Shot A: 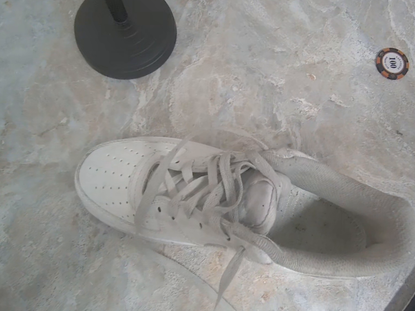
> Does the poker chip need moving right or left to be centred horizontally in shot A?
left
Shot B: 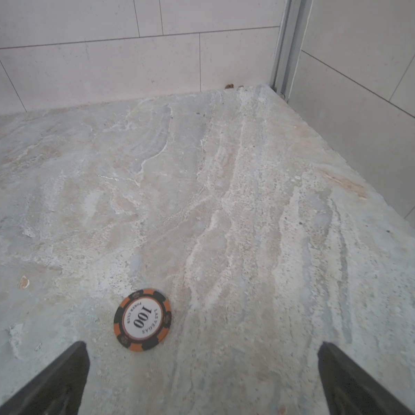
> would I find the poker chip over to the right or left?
left
